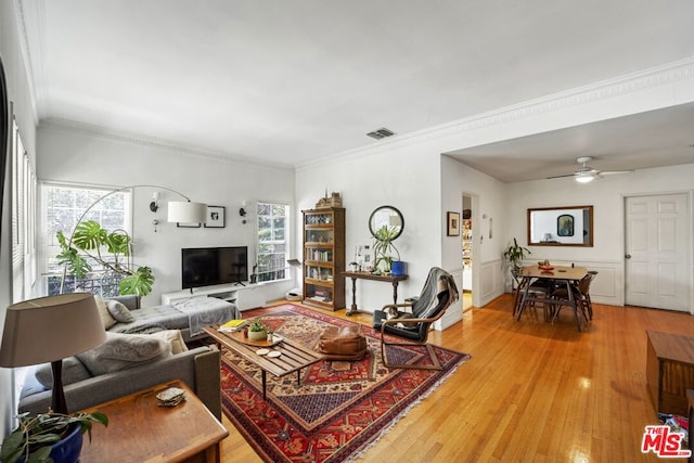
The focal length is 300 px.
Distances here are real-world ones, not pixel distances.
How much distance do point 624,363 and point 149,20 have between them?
5.27m

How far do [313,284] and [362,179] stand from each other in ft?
7.31

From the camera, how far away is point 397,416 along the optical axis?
2.30 meters

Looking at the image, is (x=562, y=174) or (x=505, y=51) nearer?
(x=505, y=51)

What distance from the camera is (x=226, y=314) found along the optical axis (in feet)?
12.8

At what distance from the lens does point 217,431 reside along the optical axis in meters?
1.39

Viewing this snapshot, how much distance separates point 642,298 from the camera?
5.46 metres

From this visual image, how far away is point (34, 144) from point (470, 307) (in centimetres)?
674

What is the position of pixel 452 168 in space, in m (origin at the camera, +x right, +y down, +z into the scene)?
(1.60, -0.95, 4.50)

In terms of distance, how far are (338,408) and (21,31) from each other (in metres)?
3.59

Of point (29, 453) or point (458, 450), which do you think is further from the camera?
point (458, 450)

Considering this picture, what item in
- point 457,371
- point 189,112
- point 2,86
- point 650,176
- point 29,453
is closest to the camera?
point 29,453

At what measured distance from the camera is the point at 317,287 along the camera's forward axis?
5895mm

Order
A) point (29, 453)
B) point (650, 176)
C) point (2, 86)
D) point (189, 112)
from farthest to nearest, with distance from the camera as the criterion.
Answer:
point (650, 176), point (189, 112), point (2, 86), point (29, 453)

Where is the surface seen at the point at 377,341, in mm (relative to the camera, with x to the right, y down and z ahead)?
(396, 1404, 3811)

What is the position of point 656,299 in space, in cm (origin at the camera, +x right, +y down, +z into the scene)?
(555, 122, 533)

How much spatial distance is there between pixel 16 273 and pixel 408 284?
164 inches

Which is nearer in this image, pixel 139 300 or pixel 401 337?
pixel 401 337

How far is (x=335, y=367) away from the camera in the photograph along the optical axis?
3.09 meters

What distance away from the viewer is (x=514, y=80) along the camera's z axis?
9.32ft

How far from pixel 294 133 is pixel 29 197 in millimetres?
2973

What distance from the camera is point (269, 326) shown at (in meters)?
4.34

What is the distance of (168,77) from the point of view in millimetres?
2787
